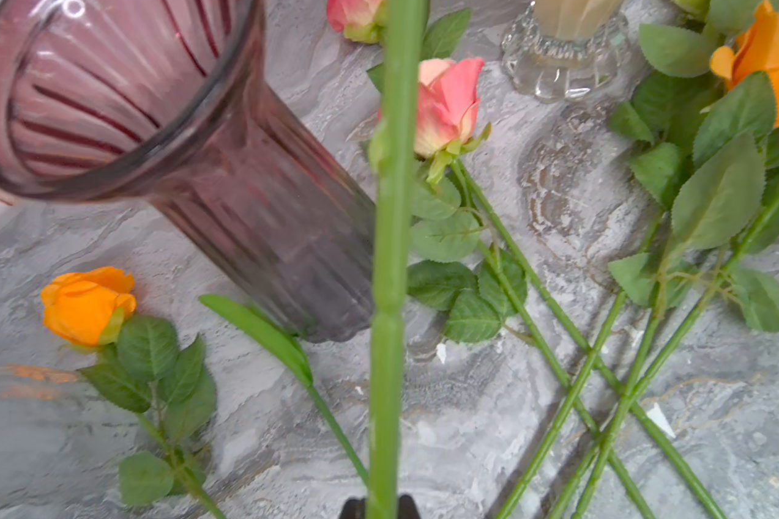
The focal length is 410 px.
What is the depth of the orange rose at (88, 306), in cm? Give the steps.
Real size ≈ 5.2 cm
Edges: (85, 272), (93, 346)
Apparent size = √((93 - 85)² + (346 - 272)²) = 74 px
Depth = focal length · real size / apparent size = 410 · 5.2 / 74 = 28.8 cm
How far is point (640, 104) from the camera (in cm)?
28.7
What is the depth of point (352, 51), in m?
0.367
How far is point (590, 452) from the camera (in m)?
0.240
